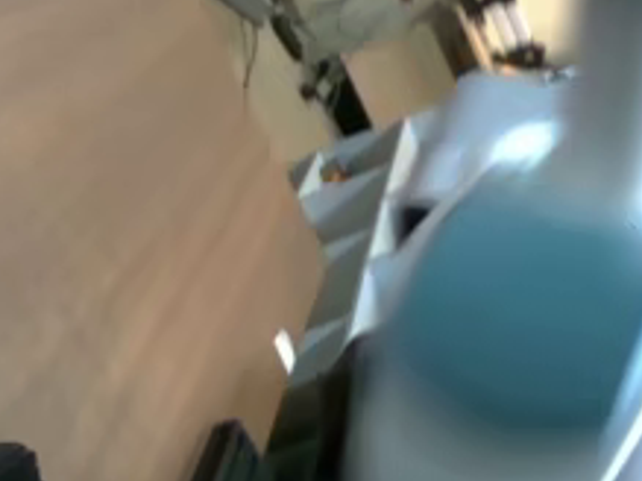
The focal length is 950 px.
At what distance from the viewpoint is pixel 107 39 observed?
2.420 ft

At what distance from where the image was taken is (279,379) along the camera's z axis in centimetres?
83.2

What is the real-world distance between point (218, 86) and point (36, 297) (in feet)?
1.286

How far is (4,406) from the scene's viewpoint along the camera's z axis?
20.35 inches

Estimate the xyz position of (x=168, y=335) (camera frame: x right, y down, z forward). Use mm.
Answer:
(-99, 63, 685)

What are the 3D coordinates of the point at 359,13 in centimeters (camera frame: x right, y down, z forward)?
(14.6, -83.1, 345.0)

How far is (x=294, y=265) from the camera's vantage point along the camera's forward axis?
3.102 feet

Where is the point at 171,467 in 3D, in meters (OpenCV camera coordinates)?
(-0.089, 0.141, 0.638)

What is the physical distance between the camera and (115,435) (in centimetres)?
59.6

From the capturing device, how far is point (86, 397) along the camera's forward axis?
58.0cm

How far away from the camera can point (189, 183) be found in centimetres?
79.4

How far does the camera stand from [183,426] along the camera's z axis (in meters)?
0.668

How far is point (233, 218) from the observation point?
0.846 metres
